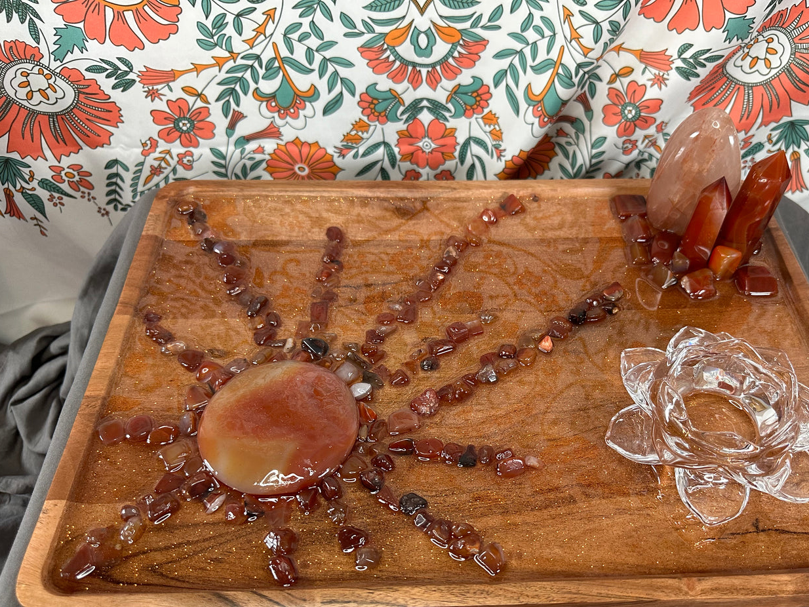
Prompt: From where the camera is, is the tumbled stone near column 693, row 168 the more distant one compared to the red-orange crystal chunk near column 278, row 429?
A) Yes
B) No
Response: A) Yes

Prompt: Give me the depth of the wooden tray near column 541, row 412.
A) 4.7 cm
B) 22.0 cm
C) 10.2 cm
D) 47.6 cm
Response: D) 47.6 cm

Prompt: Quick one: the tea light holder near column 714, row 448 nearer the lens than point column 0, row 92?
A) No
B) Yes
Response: B) Yes

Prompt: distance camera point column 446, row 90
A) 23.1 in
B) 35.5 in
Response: A) 23.1 in

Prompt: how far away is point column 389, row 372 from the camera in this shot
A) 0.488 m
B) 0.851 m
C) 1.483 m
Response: A) 0.488 m

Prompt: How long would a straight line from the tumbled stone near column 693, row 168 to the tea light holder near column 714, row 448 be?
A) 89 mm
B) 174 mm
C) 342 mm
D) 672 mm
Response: B) 174 mm

